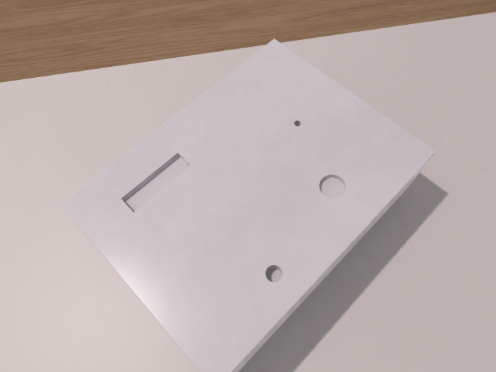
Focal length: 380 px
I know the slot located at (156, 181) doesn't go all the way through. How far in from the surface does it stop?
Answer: 0.2 in
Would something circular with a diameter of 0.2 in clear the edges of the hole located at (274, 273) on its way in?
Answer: yes
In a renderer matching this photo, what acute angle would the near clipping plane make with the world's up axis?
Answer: 64 degrees
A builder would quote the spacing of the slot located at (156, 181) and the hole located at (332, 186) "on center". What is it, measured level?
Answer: 4.8 in
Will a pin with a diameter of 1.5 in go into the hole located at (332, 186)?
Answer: no
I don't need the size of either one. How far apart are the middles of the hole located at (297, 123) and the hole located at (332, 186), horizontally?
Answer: 2.2 in
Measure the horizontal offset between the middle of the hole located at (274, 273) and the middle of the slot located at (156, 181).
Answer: 4.0 in
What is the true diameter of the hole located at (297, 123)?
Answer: 0.2 in
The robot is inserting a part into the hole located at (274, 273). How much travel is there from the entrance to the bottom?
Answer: 0.3 in
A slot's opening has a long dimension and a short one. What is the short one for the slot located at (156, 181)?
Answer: 0.6 in
